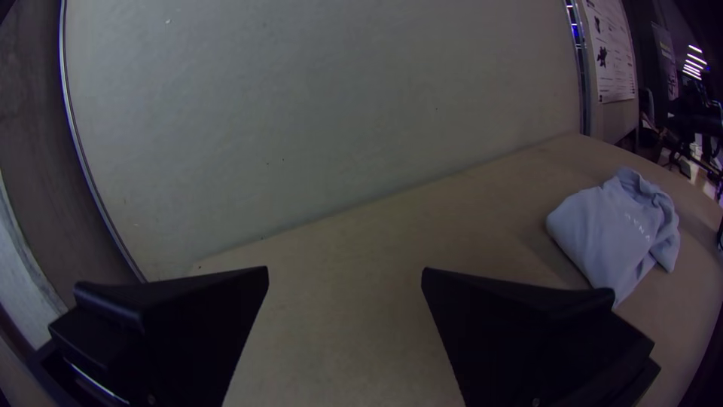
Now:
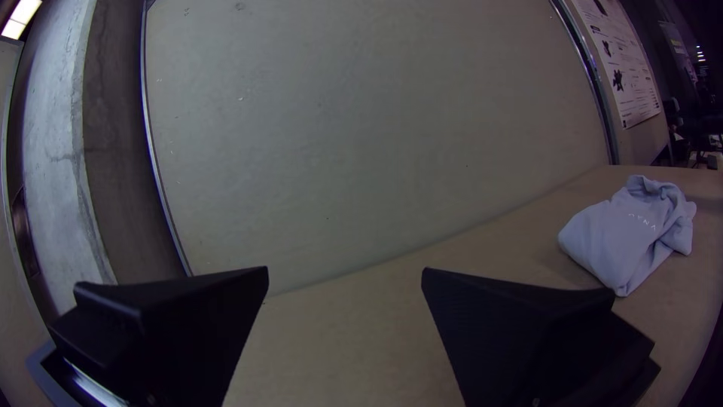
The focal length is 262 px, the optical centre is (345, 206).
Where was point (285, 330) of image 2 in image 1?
hidden
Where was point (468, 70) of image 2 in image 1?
[451, 6]
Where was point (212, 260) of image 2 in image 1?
[139, 220]
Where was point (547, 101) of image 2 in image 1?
[529, 56]
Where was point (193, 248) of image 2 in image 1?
[118, 209]
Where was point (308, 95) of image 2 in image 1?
[252, 13]
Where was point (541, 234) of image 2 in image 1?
[519, 204]
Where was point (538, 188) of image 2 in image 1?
[507, 142]
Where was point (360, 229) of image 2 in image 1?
[307, 175]
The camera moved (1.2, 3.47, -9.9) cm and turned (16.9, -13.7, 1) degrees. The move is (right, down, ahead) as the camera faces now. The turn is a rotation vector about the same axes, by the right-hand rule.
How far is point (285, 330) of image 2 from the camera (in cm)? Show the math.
Match in image 1: hidden, so can't triangulate
Depth by eye ≈ 35.9 cm
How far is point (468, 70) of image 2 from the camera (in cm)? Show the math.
Match in image 1: (451, 6)
Lens distortion: too large to triangulate
Depth by eye ≈ 55.0 cm
